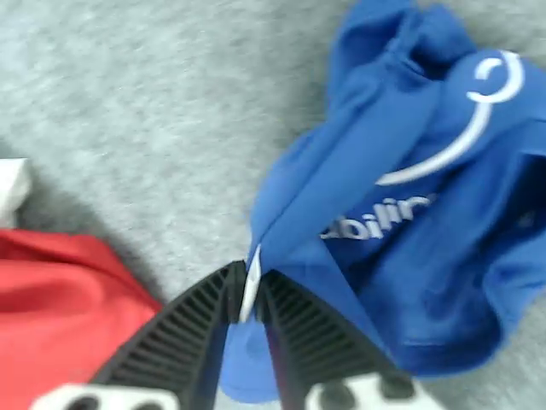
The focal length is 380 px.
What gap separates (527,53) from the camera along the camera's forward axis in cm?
20.9

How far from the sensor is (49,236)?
21.8 centimetres

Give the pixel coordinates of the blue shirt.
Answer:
(409, 214)

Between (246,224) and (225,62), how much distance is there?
0.096m

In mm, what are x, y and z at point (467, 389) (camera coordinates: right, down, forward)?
(123, 115, 241)

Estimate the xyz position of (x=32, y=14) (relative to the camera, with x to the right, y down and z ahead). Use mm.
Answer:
(-142, -114, 229)

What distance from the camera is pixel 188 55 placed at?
0.738 ft

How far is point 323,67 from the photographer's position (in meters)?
0.219

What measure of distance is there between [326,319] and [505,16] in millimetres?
202

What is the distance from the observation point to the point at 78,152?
240mm

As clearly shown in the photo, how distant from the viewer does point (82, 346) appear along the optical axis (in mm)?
221

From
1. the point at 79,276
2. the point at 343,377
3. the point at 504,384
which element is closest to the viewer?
the point at 343,377

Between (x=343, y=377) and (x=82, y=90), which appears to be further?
(x=82, y=90)

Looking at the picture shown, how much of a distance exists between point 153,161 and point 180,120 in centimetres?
3.0

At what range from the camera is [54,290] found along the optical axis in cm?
21.0

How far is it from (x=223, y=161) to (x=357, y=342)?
16.1 centimetres

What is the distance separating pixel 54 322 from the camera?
0.674 ft

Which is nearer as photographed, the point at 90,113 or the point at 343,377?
the point at 343,377
